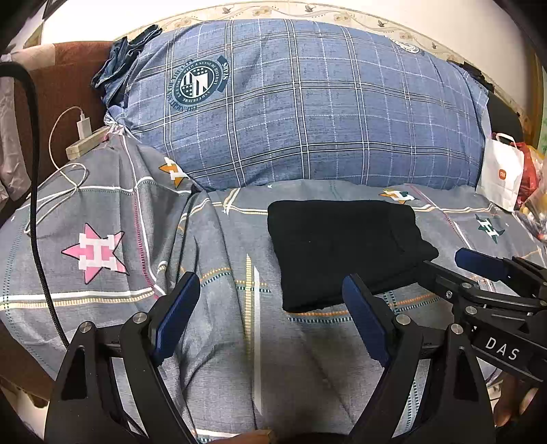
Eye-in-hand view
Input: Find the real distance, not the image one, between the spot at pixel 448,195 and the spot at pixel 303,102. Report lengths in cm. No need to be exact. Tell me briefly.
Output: Roughly 47 cm in a straight line.
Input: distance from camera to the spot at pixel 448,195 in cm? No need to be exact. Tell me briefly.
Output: Depth: 43 cm.
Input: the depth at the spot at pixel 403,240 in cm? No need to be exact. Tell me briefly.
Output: Maybe 23 cm.
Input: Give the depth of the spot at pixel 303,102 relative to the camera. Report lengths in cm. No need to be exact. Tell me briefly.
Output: The depth is 42 cm.
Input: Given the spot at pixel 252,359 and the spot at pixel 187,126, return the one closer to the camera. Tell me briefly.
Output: The spot at pixel 252,359, it seems.
